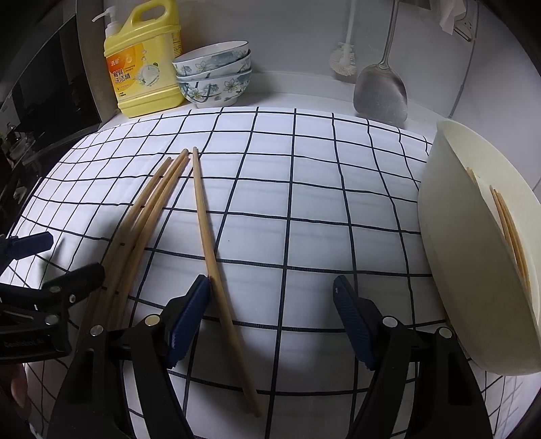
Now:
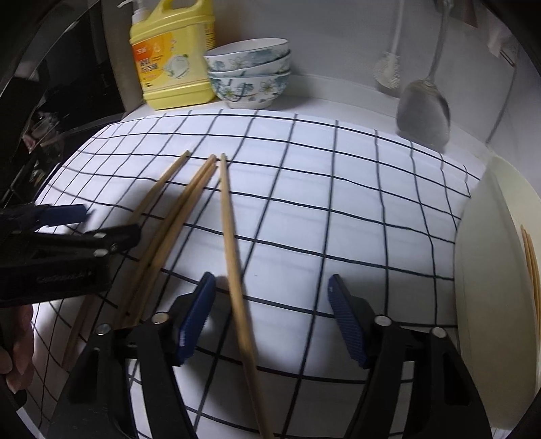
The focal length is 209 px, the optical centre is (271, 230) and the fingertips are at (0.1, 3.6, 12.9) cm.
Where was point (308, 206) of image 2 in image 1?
[271, 181]
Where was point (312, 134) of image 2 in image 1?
[274, 122]
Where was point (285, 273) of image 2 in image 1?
[254, 236]
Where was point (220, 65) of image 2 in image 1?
[187, 69]
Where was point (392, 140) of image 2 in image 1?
[349, 120]
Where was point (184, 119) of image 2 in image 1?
[156, 122]
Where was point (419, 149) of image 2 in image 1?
[376, 125]
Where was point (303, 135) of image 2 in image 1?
[265, 124]
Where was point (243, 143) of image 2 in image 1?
[211, 137]
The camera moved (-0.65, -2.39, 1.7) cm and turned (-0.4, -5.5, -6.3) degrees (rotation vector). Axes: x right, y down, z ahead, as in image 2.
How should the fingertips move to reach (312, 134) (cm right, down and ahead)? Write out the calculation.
Same point in image 1: (274, 122)
Lens distortion: too large to triangulate
Estimated depth ≈ 20.3 cm
Right of the camera ≈ 4.4 cm
Down from the camera ≈ -10.3 cm
Offset = (right, down, depth) − fingertips = (4.4, -10.3, 20.3) − (0.1, 3.6, 12.9) = (4.3, -13.9, 7.4) cm
Is that point where the fingertips would close? no
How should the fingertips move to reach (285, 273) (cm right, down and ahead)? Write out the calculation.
Same point in image 1: (254, 236)
Lens distortion: small
Corrected for the turn = (254, 236) rotated by (0.4, 5.5, 6.3) degrees = (274, 234)
Parallax in y = 234 − 273 = -39 px
Pixels from centre = 234 − 230 = 4 px
Depth = (focal length × move down − pixels from centre × move ahead) ÷ parallax = (209 × (-2.39) − 4 × 1.7) ÷ (-39) = (-499.51 − 6.8) ÷ (-39) = -506.31 ÷ (-39) = 13.0 cm
Right of the camera = (x − centre x) × depth ÷ focal length = (285 − 271) × 13.0 ÷ 209 = 0.9 cm
Down from the camera = (y − centre y) × depth ÷ focal length = (273 − 230) × 13.0 ÷ 209 = 2.7 cm
Offset = (right, down, depth) − fingertips = (0.9, 2.7, 13.0) − (0.1, 3.6, 12.9) = (0.8, -0.9, 0.1) cm
Is that point where the fingertips would close? yes
